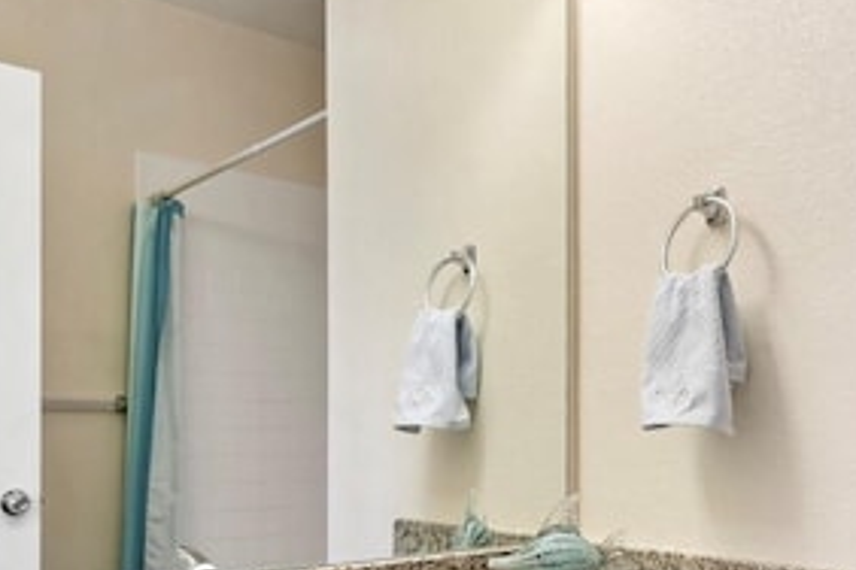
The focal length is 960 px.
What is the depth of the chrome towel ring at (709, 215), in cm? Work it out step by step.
Opposite edges: (721, 186), (721, 265)
Physical span ~ 11.6 cm
Span in pixels = 265 - 186 = 79 px
Depth = focal length * physical span / span in pixels = 960 * 11.6 / 79 = 141.0 cm
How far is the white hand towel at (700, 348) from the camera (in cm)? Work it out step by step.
Opposite edges: (706, 264), (701, 429)
Physical span ~ 23.0 cm
Span in pixels = sqrt((706 - 701)**2 + (429 - 264)**2) = 165 px
Depth = focal length * physical span / span in pixels = 960 * 23.0 / 165 = 133.8 cm
